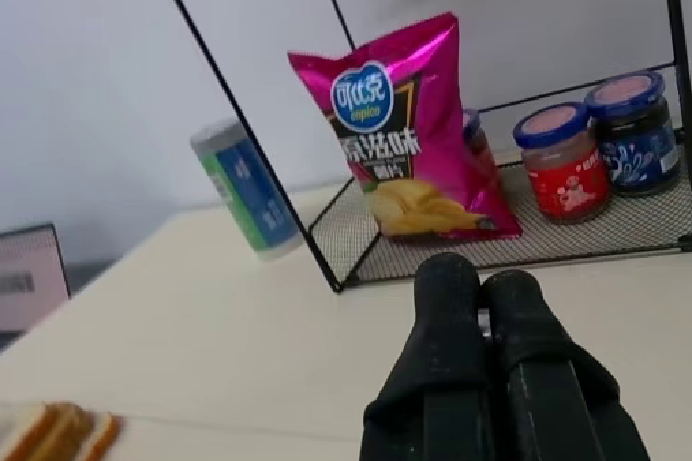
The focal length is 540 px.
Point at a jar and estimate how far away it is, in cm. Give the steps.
Location: (563, 162)
Opposite edges: (544, 108), (584, 217)
Apparent size = √((584 − 544)² + (217 − 108)²) = 116 px
Physical size ≈ 9.3 cm
Distance from the camera = focal length × physical size / apparent size = 540 × 9.3 / 116 = 43.3 cm
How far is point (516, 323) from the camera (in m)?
0.080
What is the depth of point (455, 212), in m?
0.432
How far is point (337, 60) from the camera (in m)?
0.406
